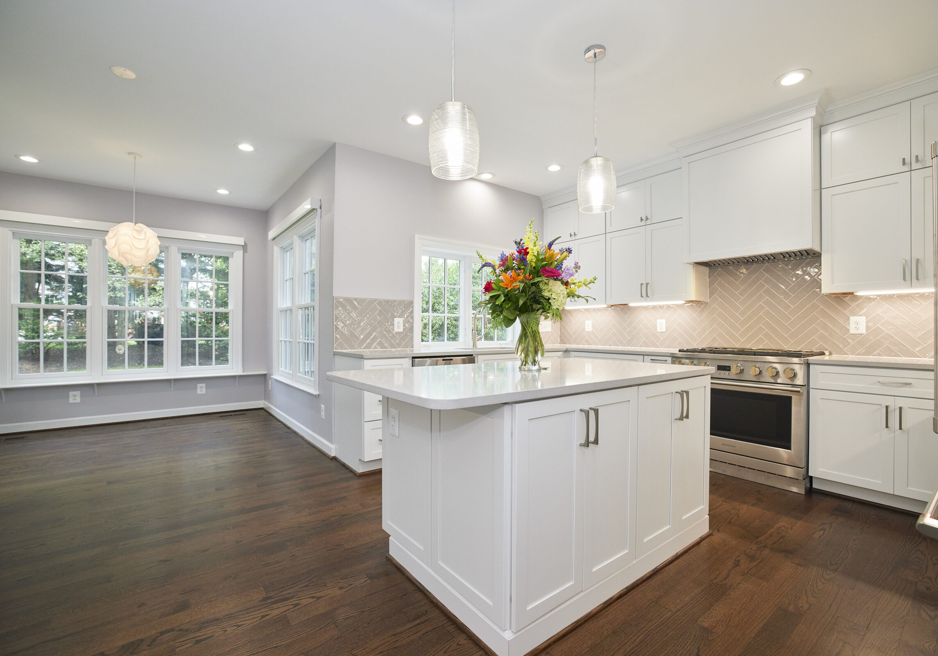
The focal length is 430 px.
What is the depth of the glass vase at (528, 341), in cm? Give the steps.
Edge pixels: (530, 312), (529, 370)
Real size ≈ 27.9 cm
Size in the image = √((530 − 529)² + (370 − 312)²) = 58 px
Depth = focal length × real size ÷ size in the image = 430 × 27.9 ÷ 58 = 206.8 cm
